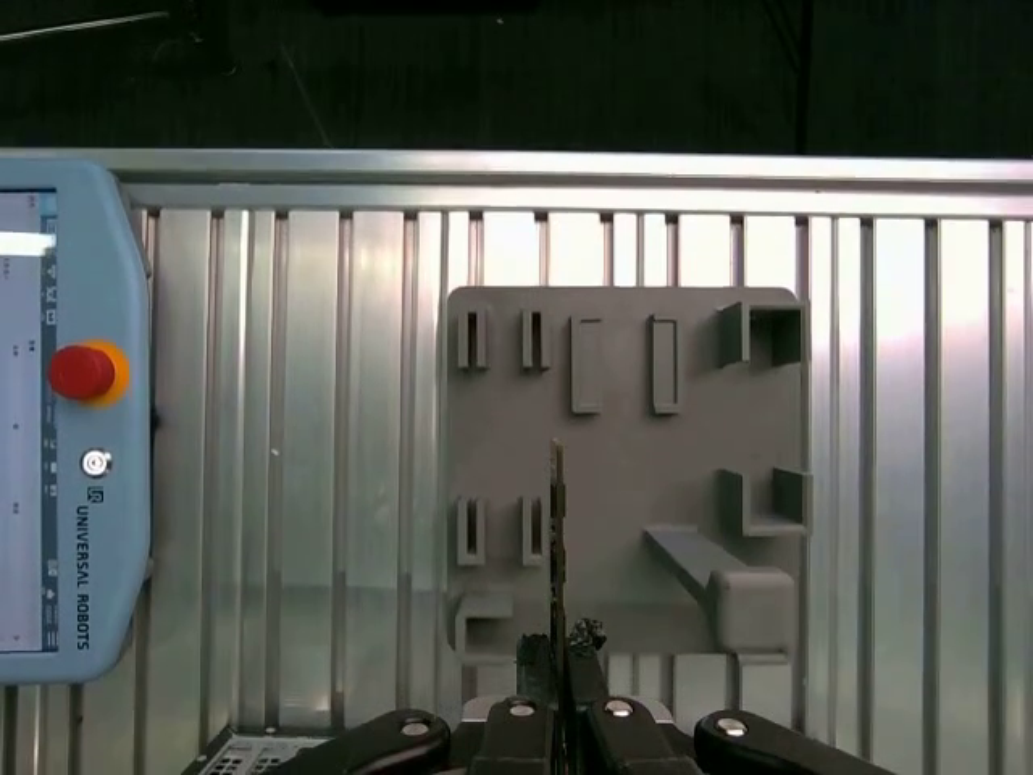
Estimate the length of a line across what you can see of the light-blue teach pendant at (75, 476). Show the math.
Real size ≈ 29.0 cm
Edges: (75, 160), (75, 682)
Apparent size = 682 - 160 = 522 px
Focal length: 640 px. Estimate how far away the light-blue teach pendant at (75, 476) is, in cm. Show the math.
Depth = focal length × real size / apparent size = 640 × 29.0 / 522 = 35.6 cm
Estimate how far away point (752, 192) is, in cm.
38.6
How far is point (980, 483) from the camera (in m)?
0.381
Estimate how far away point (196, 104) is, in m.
1.189
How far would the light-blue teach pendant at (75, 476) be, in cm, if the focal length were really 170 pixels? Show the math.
Depth = focal length × real size / apparent size = 170 × 29.0 / 522 = 9.4 cm
